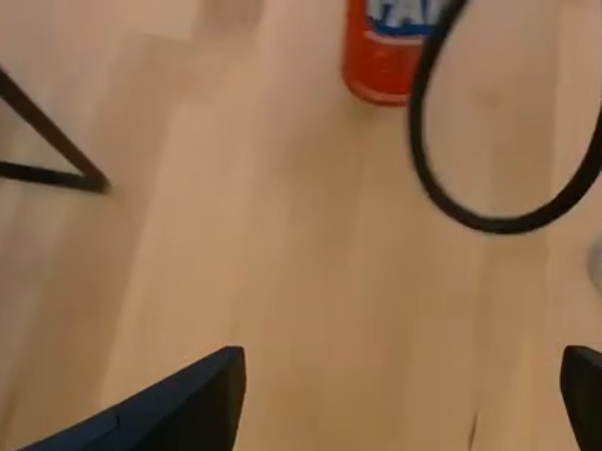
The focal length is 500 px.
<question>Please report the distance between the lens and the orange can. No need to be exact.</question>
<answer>roughly 0.30m</answer>
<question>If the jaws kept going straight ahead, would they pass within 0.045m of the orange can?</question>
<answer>no</answer>
